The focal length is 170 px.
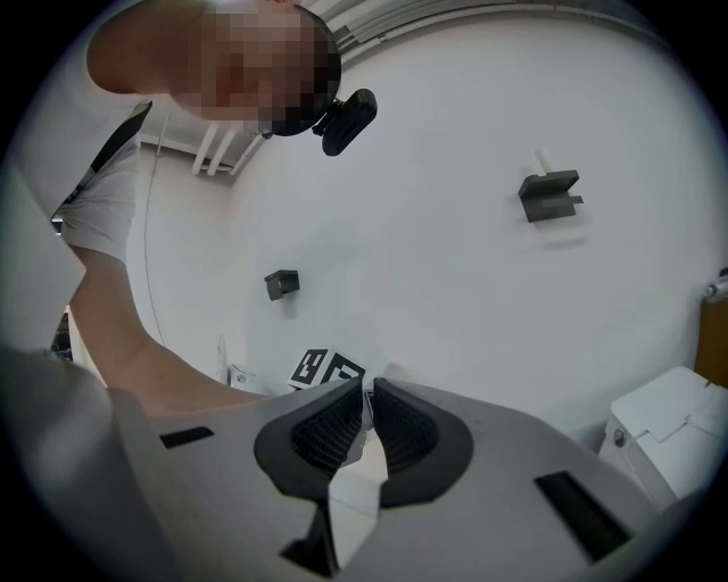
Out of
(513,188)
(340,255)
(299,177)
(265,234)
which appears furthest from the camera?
(265,234)

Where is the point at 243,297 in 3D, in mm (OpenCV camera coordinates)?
(-1076, 54, 1314)

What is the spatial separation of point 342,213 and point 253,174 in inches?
56.64

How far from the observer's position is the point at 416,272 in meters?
0.570

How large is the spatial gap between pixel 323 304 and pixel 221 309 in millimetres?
1546

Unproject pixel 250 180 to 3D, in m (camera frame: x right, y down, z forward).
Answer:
(-1.168, -1.120, 1.350)

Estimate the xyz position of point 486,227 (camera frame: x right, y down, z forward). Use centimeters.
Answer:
(36.8, -19.5, 44.8)

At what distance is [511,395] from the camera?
0.391 metres

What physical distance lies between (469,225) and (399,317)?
15.26 inches

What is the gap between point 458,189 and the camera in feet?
1.592

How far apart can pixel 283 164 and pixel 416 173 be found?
1.064m

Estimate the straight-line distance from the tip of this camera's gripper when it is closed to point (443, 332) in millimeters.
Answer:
493

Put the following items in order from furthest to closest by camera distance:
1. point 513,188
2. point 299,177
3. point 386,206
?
point 299,177, point 386,206, point 513,188

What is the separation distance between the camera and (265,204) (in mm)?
1133

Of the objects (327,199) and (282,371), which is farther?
(282,371)

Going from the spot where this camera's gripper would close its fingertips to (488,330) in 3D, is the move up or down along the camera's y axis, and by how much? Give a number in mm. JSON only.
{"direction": "down", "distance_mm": 65}

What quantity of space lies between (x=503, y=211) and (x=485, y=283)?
234 mm

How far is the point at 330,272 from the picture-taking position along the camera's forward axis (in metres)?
0.779

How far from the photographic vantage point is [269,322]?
1.088 m

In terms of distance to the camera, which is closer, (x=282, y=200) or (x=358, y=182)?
(x=358, y=182)

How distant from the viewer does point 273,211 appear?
41.74 inches

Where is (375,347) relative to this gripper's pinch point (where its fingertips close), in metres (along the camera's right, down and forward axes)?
(0.043, 0.168, 0.547)

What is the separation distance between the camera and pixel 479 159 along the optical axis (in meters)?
0.437

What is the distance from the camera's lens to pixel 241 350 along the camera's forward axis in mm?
1418

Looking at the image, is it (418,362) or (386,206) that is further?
(386,206)

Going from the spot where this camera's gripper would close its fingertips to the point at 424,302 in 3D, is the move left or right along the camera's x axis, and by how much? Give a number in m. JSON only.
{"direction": "right", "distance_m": 0.201}

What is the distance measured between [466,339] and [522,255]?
30.7 cm
